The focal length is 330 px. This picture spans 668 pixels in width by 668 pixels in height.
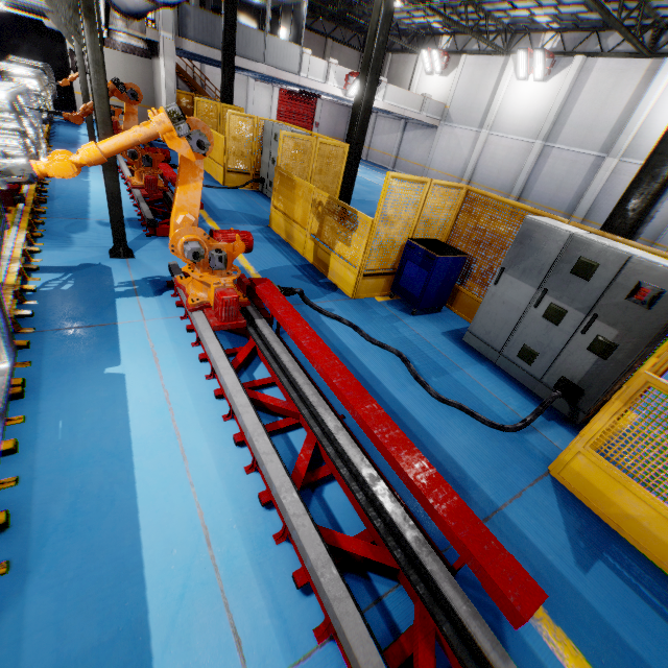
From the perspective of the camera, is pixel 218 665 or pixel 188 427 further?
pixel 188 427

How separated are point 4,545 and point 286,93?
34790mm

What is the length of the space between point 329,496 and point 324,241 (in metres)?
5.18

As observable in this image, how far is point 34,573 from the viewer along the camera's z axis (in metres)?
2.12

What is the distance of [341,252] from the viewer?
645cm

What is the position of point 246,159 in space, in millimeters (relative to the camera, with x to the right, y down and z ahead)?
(-2993, -6003, 11469)

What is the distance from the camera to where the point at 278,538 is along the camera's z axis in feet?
8.45

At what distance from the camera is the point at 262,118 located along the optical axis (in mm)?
11000

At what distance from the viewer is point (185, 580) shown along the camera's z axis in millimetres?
2252

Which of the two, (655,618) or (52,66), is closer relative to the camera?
(655,618)

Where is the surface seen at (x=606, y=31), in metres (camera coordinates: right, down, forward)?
(13.42, -14.86, 16.42)

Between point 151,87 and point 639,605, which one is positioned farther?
point 151,87

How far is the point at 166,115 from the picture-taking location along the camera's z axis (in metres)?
3.20

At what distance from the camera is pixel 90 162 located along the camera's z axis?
316 centimetres

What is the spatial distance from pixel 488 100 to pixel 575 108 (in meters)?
5.54

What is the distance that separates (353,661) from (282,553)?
32.9 inches

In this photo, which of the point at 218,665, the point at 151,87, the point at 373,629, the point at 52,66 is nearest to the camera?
the point at 218,665

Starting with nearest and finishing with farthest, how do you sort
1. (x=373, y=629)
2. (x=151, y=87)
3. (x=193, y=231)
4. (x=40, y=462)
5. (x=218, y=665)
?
1. (x=218, y=665)
2. (x=373, y=629)
3. (x=40, y=462)
4. (x=193, y=231)
5. (x=151, y=87)

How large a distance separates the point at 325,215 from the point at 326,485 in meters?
5.29

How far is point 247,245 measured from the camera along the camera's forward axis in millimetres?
4500

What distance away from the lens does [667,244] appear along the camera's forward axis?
15.5 metres

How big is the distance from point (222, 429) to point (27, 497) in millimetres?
1457

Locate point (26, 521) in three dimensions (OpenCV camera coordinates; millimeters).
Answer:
(-2152, 1311, 2338)
